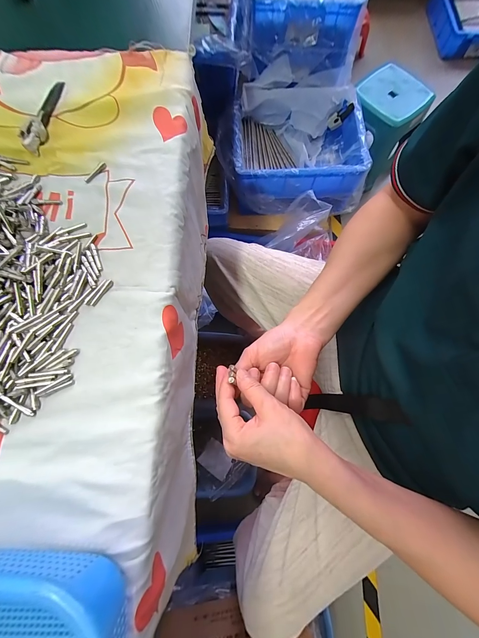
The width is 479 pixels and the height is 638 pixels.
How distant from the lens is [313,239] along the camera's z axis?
811 mm

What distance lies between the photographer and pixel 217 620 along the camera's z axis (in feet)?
1.816

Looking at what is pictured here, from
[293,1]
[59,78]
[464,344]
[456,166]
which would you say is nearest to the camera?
[464,344]

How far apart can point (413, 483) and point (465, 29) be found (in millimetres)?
1945

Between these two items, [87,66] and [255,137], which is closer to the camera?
[87,66]

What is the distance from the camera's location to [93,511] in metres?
0.205

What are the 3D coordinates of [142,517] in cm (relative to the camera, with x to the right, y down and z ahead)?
(-7.5, 15.3, 20.6)

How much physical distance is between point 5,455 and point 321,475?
0.826 feet

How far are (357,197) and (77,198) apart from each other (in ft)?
3.086

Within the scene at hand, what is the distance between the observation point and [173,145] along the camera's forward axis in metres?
0.294

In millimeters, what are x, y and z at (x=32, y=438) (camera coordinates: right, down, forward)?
(-169, 98, 218)

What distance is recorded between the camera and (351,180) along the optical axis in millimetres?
871

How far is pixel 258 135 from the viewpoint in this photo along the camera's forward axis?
946 millimetres

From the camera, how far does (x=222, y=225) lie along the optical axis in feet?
3.190

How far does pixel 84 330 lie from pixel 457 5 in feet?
6.936

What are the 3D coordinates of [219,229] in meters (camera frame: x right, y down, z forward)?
(-0.073, -0.328, 0.976)

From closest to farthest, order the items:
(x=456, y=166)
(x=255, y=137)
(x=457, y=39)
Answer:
(x=456, y=166) < (x=255, y=137) < (x=457, y=39)

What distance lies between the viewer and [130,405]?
226mm

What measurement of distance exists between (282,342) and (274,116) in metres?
0.960

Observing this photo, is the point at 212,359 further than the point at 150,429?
Yes

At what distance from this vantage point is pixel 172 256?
0.870 ft

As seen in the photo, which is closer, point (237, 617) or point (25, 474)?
point (25, 474)

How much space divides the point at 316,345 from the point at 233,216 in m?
0.817
